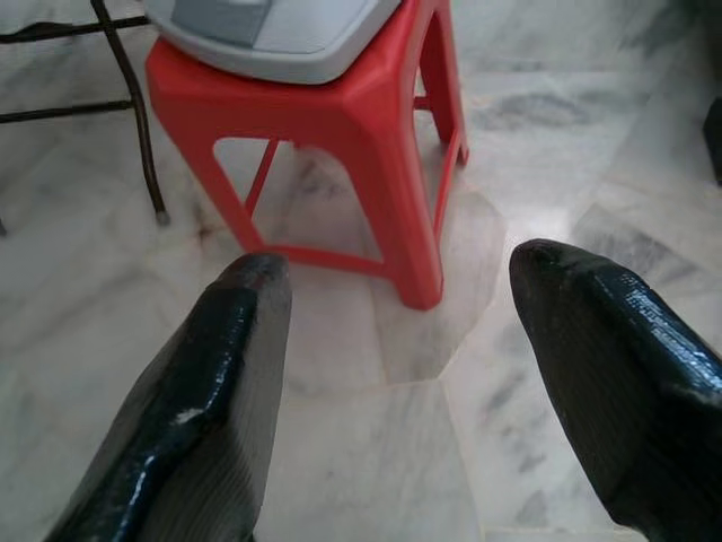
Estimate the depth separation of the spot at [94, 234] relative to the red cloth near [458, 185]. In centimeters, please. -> This photo doesn't show any red cloth.
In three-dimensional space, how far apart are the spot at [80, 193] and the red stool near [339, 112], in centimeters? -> approximately 85.8 cm
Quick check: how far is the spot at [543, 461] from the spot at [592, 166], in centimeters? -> approximately 51.4 cm
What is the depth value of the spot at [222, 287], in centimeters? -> approximately 7.5 cm
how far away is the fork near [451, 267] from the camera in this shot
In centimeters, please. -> I can't answer that: there isn't a fork in the photo.
